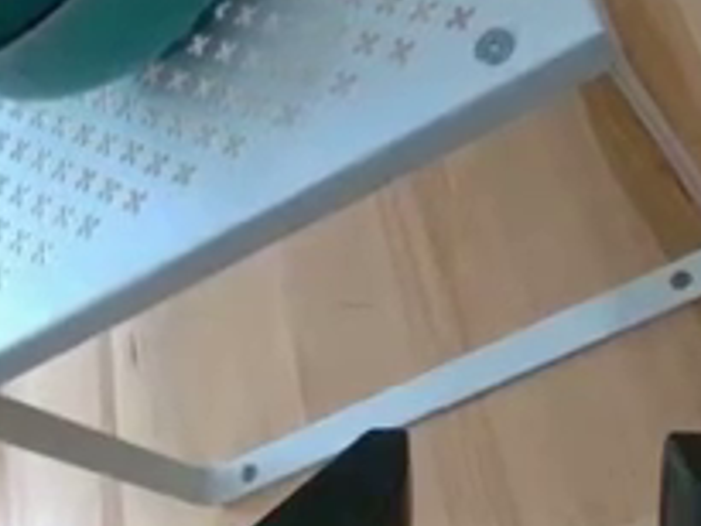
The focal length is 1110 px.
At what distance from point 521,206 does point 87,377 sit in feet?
0.682

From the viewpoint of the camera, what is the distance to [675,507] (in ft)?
0.320

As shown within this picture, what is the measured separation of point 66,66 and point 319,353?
0.586ft

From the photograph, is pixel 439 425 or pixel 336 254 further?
pixel 336 254

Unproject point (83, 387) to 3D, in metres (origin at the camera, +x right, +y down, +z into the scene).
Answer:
(-0.113, 0.054, 0.485)

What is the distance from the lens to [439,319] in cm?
39.6

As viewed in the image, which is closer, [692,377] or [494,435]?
[692,377]

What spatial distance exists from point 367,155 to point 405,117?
0.039 ft

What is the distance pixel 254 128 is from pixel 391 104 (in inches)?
1.55

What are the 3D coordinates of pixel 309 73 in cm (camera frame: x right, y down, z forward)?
(-0.9, -4.6, 27.1)

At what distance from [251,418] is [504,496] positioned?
115 mm

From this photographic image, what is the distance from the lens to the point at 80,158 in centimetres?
30.7

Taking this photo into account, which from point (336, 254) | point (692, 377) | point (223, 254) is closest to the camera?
point (223, 254)

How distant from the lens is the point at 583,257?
0.372 meters

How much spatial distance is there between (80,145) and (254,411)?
151 mm

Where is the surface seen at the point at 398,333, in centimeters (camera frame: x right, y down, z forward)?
(1.8, 2.6, 40.3)

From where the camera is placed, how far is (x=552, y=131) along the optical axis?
402 mm

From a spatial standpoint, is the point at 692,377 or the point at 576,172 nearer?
the point at 692,377

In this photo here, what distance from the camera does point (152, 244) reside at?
10.88 inches

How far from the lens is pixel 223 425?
0.432m

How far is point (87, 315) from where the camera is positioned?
285 millimetres

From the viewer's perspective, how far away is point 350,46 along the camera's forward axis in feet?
0.876

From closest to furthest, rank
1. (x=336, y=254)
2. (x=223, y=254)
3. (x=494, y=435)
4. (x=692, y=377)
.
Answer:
(x=223, y=254) < (x=692, y=377) < (x=494, y=435) < (x=336, y=254)
